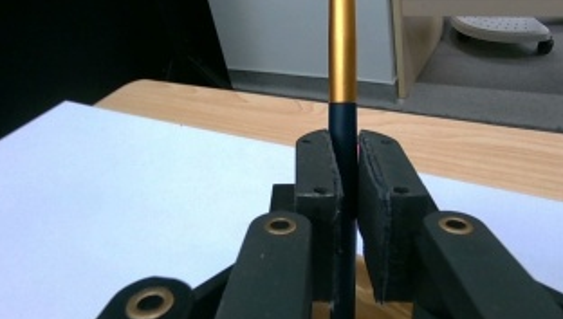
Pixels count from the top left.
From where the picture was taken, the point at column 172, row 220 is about 28 cm away.
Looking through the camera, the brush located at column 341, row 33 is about 9 cm away.
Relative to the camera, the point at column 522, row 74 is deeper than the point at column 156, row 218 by 111 cm.
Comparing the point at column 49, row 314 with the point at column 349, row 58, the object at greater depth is the point at column 49, row 314.
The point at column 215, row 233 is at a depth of 26 cm.
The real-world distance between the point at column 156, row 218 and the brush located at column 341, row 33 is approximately 23 cm.
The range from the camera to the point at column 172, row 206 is 29 cm.
